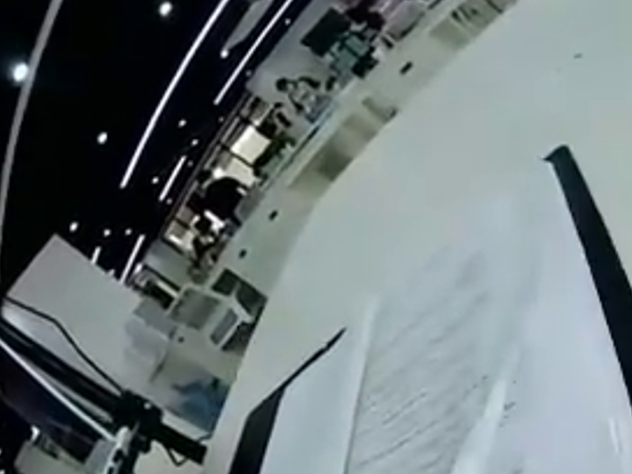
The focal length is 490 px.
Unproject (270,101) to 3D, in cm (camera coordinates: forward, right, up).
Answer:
(621.7, -63.4, 176.4)

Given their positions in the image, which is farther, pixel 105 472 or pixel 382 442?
pixel 105 472

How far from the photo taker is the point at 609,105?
0.300m

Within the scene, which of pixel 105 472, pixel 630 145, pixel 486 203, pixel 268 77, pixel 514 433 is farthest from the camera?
pixel 268 77

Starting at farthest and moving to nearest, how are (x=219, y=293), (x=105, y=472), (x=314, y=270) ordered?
(x=219, y=293) > (x=314, y=270) > (x=105, y=472)

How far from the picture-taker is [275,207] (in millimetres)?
2951

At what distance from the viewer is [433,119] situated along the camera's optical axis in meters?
0.742

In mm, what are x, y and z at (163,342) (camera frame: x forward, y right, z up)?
(3835, -1272, -811)

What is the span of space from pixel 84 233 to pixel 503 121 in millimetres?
5720

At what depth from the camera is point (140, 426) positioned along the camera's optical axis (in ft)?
2.201

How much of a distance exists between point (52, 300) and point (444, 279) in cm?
485.0

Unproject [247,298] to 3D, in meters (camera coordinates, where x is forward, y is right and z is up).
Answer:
(3.377, -0.481, -0.413)

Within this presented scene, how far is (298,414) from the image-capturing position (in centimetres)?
43.6

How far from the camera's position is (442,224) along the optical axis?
1.417 ft

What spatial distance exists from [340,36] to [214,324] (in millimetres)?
3742

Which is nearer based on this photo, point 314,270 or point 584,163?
point 584,163

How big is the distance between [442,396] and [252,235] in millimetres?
2915

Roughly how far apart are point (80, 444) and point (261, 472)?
417 millimetres

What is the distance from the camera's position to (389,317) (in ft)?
1.224

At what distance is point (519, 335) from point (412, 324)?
113 millimetres

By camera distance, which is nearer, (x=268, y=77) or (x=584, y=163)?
(x=584, y=163)

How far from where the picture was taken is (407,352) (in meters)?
0.309

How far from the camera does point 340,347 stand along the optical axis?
1.439 feet
